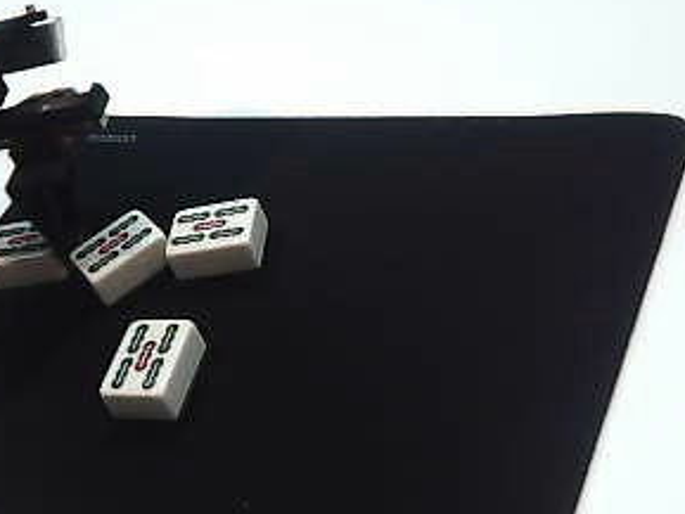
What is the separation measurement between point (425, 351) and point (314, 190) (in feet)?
0.44

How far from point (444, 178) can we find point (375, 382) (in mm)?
128

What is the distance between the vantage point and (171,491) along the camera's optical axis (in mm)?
438

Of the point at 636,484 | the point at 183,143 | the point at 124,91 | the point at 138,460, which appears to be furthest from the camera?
the point at 124,91

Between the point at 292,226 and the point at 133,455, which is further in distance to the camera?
the point at 292,226

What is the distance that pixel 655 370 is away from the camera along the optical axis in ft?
1.38

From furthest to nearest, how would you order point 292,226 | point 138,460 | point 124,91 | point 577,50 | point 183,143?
point 124,91
point 183,143
point 577,50
point 292,226
point 138,460

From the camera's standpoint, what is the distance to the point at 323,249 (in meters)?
0.52

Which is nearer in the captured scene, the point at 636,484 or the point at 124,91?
the point at 636,484

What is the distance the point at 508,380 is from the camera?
1.425 feet

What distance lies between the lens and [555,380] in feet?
1.41

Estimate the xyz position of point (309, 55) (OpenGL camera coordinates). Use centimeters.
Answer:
(-2.1, 12.1, -65.8)

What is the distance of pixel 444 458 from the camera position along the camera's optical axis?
415 mm

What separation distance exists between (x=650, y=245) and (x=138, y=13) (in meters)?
0.44

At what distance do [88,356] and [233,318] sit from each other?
2.95 inches

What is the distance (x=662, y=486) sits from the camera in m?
0.39

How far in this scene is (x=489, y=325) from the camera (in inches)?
18.04

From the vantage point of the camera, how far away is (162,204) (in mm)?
587

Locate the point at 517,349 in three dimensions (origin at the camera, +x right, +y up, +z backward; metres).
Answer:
(0.070, -0.038, -0.445)

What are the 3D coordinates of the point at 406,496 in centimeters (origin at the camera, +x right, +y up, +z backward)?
(2.4, -9.0, -40.6)

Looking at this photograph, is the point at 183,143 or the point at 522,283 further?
the point at 183,143

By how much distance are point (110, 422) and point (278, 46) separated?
11.63 inches

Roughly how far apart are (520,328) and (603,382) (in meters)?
0.04
